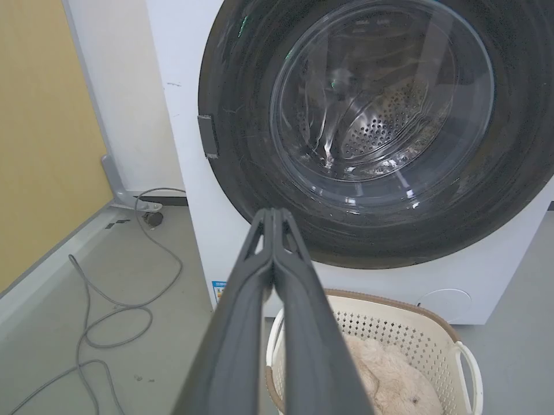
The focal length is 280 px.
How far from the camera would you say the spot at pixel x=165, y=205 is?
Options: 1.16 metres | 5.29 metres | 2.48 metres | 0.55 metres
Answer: 1.16 metres
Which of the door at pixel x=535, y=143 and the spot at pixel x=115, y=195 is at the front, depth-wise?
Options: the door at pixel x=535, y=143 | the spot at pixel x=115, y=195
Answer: the door at pixel x=535, y=143
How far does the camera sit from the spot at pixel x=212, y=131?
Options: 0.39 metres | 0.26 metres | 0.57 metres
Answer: 0.39 metres
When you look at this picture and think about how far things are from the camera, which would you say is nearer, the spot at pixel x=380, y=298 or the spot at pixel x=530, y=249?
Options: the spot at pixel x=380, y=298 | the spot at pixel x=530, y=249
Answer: the spot at pixel x=380, y=298
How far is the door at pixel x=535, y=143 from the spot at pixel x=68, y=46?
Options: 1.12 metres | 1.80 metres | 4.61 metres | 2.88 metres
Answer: 1.12 metres
